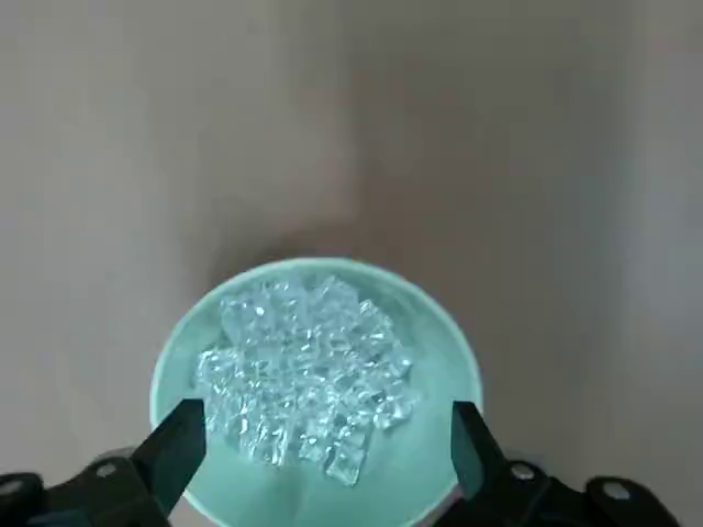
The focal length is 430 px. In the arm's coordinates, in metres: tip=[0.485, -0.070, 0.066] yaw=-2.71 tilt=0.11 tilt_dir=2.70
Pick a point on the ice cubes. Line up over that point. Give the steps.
Ice cubes: pixel (307, 362)
Where the gripper would land: (330, 353)
Error right in the image ≈ -0.012 m
Error up in the image ≈ -0.005 m
Image right, in the arm's axes = (cos(yaw), sin(yaw)) = (cos(-2.71), sin(-2.71)) = (-0.908, -0.418)
Image up, in the arm's axes = (-sin(yaw), cos(yaw)) = (0.418, -0.908)
Move = error right · image right + error up · image up = -0.012 · (-0.908, -0.418) + (-0.005) · (0.418, -0.908) = (0.009, 0.010) m
Goal = tip + move = (0.485, -0.070) + (0.009, 0.010) = (0.494, -0.060) m
Distance to move = √(0.009² + 0.010²) = 0.013 m
Already lined up (within 0.02 m)? 0.013 < 0.02, so yes
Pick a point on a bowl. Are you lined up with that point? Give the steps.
Bowl: pixel (438, 482)
Where the gripper would land: (330, 353)
Error right in the image ≈ 0.045 m
Error up in the image ≈ -0.045 m
Image right, in the arm's axes = (cos(yaw), sin(yaw)) = (cos(-2.71), sin(-2.71)) = (-0.908, -0.418)
Image up, in the arm's axes = (-sin(yaw), cos(yaw)) = (0.418, -0.908)
Move = error right · image right + error up · image up = 0.045 · (-0.908, -0.418) + (-0.045) · (0.418, -0.908) = (-0.060, 0.022) m
Goal = tip + move = (0.485, -0.070) + (-0.060, 0.022) = (0.425, -0.048) m
Distance to move = √((-0.060)² + 0.022²) = 0.064 m
Lined up (within 0.02 m)? 0.064 ≥ 0.02, so no
